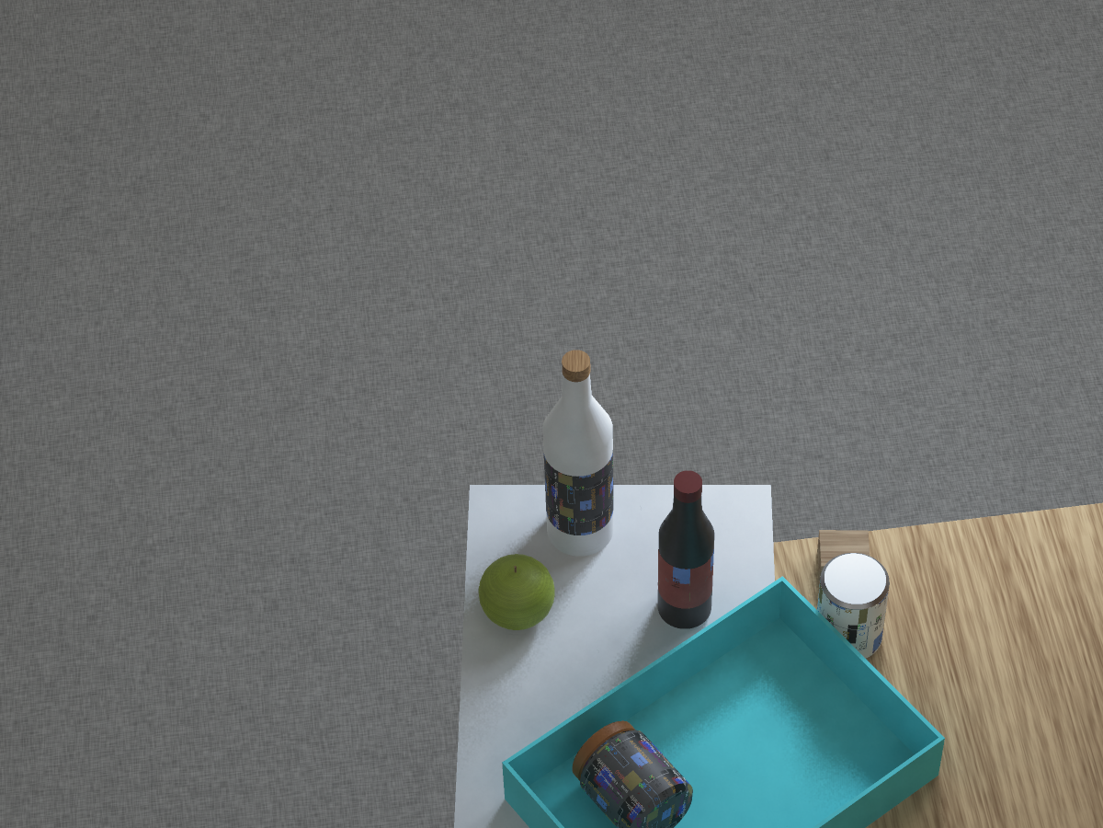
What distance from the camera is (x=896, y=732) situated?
2.86 meters

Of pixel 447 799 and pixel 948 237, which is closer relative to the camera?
pixel 447 799

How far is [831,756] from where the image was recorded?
9.363 feet

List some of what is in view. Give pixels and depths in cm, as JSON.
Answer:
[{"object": "jar", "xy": [631, 779], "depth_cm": 274.5}]

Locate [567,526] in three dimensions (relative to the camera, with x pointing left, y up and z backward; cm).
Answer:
(-1.8, -12.6, -298.6)

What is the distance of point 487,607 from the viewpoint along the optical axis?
2929 mm

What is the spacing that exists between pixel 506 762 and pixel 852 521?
1.45 metres

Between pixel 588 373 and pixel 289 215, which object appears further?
pixel 289 215

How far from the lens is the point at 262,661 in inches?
156.96

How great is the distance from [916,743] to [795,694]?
0.15 metres

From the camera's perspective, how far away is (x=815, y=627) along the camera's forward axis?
2899 mm

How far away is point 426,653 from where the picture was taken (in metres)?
3.99

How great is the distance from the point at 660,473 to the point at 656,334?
0.28 metres

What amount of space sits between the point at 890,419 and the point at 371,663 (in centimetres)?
92.0

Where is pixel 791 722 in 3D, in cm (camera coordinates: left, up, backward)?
(-25.9, -33.2, -288.1)

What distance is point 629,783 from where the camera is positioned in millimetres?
2744

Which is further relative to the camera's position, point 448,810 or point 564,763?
point 448,810

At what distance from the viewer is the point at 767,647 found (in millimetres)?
2942
